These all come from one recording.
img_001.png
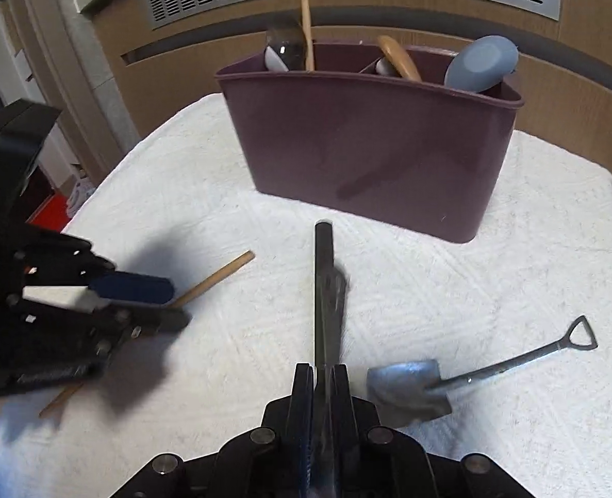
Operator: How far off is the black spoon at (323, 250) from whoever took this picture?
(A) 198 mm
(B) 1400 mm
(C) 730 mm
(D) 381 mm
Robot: (A) 198 mm
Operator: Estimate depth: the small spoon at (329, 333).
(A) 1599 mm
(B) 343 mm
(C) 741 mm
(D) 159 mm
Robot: (D) 159 mm
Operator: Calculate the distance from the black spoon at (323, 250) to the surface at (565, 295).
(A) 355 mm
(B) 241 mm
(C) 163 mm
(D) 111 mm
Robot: (C) 163 mm
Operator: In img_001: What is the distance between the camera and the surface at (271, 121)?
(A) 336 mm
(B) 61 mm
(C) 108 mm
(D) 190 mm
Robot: (D) 190 mm
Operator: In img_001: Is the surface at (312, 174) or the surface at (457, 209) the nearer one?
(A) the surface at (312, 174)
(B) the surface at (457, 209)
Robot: (B) the surface at (457, 209)
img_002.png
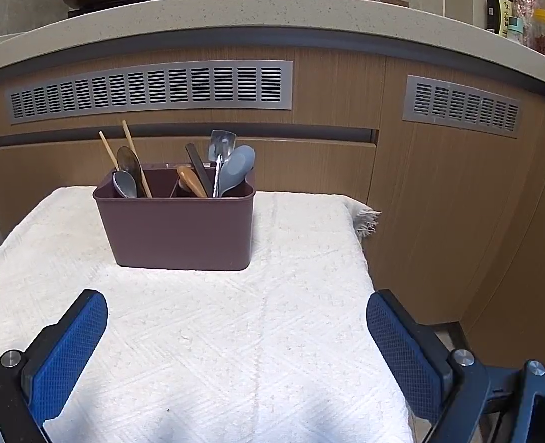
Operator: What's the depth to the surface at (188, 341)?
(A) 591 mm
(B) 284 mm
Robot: (B) 284 mm
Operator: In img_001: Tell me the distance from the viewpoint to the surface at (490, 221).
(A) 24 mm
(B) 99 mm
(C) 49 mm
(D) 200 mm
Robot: (D) 200 mm
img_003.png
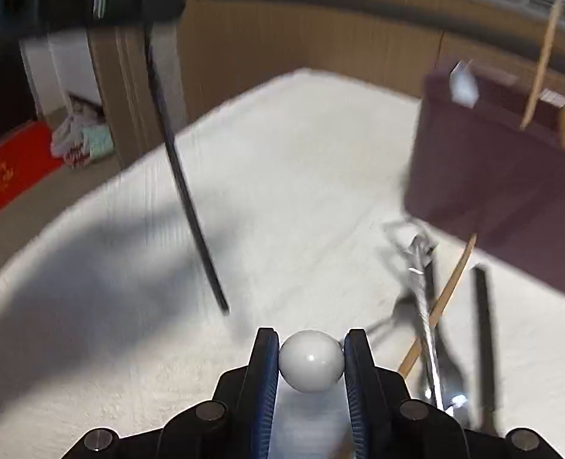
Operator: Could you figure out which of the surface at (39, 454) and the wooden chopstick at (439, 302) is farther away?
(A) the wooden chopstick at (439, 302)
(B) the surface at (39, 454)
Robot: (A) the wooden chopstick at (439, 302)
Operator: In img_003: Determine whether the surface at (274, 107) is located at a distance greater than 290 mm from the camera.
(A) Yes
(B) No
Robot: (A) Yes
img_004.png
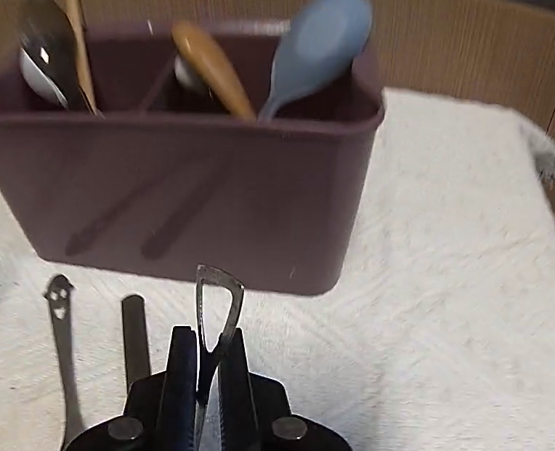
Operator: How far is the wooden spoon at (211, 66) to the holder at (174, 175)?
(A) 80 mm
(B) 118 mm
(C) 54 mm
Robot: (C) 54 mm
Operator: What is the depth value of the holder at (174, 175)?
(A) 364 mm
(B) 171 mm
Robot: (B) 171 mm
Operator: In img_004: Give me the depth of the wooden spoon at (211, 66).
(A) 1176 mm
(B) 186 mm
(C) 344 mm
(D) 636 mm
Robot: (B) 186 mm
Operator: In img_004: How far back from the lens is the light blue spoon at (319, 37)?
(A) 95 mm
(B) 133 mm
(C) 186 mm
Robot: (C) 186 mm
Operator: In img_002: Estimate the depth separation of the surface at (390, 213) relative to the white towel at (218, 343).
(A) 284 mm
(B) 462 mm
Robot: (A) 284 mm
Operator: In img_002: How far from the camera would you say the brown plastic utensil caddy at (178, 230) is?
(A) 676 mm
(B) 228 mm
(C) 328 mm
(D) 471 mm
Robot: (C) 328 mm
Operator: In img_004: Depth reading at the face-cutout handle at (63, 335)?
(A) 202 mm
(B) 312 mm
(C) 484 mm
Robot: (A) 202 mm
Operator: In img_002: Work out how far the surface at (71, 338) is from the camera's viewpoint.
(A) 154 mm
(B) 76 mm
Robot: (B) 76 mm
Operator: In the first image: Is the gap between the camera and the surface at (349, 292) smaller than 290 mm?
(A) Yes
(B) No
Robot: (A) Yes
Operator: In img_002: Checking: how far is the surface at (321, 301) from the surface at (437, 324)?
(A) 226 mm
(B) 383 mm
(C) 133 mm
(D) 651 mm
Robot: (D) 651 mm
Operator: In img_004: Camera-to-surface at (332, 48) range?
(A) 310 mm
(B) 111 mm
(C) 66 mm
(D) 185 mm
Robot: (D) 185 mm
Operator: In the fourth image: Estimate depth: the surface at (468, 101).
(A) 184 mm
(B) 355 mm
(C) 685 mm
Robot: (B) 355 mm
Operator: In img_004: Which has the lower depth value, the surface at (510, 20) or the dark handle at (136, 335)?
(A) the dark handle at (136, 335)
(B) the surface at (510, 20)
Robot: (A) the dark handle at (136, 335)
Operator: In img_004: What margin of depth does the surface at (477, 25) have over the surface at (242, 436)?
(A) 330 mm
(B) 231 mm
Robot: (B) 231 mm
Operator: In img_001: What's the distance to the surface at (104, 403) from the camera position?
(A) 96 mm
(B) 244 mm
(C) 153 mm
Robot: (C) 153 mm
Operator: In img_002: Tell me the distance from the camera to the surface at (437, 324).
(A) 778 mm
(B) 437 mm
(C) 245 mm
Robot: (A) 778 mm
